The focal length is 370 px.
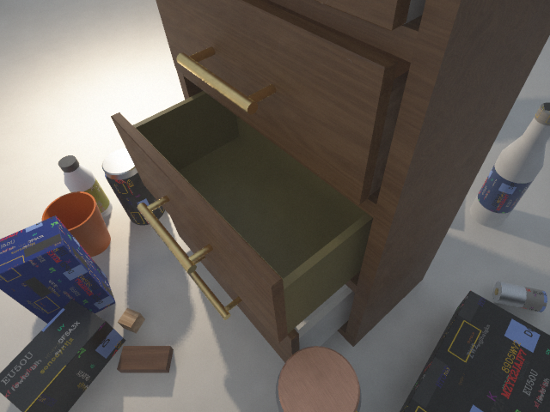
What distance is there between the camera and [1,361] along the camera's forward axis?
55.6 cm

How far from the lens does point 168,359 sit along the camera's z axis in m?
0.533

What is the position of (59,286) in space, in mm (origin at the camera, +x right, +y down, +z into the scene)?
(-302, 113, 517)

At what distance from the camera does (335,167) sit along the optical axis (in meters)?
0.307

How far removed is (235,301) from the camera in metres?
0.504

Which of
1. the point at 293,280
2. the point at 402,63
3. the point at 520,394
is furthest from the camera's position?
the point at 520,394

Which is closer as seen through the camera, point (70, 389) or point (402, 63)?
point (402, 63)

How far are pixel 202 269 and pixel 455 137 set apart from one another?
47.0 cm

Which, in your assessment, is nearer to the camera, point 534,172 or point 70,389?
point 70,389

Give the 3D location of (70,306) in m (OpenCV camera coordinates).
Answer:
(-0.290, 0.144, 0.524)

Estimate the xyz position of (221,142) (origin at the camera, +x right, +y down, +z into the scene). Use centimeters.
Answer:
(-8.5, -10.0, 58.3)

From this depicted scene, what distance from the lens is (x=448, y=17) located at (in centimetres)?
18.2

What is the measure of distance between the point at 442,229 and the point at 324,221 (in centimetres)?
14.8

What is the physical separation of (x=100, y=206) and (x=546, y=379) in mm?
740

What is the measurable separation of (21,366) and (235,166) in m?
0.386

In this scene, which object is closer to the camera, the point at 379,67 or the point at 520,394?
the point at 379,67

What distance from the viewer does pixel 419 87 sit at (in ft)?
0.708

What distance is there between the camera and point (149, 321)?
0.584 m

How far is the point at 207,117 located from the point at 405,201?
0.337 m

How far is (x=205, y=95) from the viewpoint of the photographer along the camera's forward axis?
511 mm

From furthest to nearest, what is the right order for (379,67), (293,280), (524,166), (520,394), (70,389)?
1. (524,166)
2. (70,389)
3. (520,394)
4. (293,280)
5. (379,67)

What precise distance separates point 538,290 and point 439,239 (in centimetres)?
19.8

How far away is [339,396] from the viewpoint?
365mm
